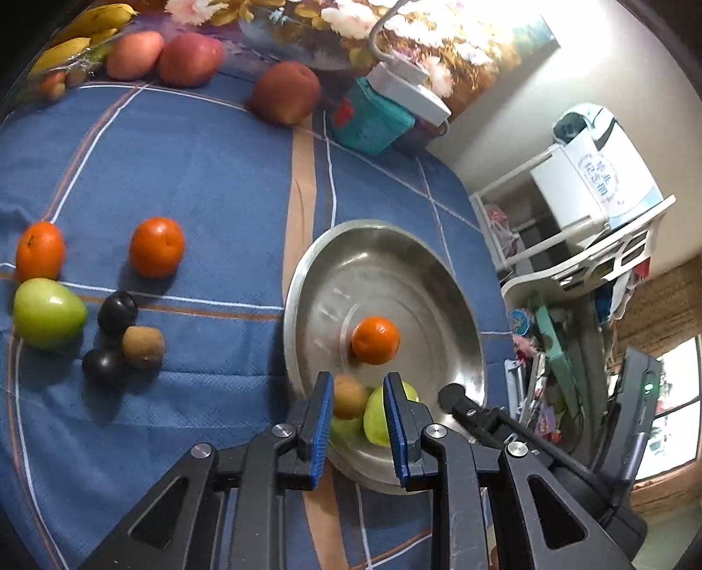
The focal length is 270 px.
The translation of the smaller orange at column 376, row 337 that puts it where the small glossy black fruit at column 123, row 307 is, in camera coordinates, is 138 mm left, 22 mm up and 90 mm back.
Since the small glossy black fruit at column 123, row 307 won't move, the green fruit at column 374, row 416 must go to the left in the image to meet it.
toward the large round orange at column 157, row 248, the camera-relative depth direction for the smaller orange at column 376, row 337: closer
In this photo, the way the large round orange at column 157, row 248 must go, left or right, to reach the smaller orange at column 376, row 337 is right.
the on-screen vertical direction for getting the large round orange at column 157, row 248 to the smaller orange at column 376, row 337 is down
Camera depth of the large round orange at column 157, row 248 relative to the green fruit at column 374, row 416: closer.
